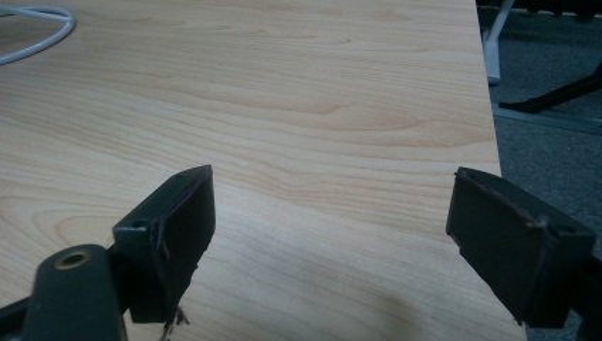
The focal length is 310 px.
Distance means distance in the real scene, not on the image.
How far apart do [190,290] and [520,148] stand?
1.21 m

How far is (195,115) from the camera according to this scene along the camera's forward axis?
201mm

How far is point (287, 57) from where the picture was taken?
0.828 ft

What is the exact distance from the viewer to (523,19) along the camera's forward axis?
5.713 feet

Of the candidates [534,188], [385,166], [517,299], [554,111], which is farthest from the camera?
[554,111]

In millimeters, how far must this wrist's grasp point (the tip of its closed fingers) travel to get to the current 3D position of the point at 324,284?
40

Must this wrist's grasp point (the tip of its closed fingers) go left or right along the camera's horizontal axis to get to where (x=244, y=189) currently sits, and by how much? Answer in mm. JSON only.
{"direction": "left", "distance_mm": 37}

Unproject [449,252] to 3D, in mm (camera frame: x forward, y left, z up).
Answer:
(131, -63, -35)

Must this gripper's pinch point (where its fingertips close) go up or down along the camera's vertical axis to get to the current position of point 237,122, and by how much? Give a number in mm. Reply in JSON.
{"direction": "up", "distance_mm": 36}

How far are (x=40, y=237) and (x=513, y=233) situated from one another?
0.600 feet

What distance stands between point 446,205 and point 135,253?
0.438 feet

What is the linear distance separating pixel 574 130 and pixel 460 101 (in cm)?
124.0

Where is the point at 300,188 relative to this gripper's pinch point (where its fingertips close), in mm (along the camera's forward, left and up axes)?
(45, 9, -3)

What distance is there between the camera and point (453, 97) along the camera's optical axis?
0.21 m

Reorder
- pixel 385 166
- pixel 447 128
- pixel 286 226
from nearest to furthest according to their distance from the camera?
pixel 286 226 < pixel 385 166 < pixel 447 128

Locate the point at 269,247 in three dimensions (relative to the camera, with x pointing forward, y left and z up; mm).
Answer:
(134, 14, -34)

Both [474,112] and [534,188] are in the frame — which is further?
[534,188]

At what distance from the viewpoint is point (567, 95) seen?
3.431 ft

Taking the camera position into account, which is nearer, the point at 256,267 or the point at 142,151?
the point at 256,267

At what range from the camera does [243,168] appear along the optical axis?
0.549ft

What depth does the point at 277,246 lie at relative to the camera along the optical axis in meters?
0.14

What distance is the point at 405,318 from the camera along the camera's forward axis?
0.11 metres

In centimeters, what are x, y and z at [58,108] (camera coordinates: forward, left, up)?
(21.2, 16.7, 4.2)

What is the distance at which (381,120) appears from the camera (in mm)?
193

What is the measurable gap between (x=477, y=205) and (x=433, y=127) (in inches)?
4.59

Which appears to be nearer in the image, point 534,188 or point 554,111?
point 534,188
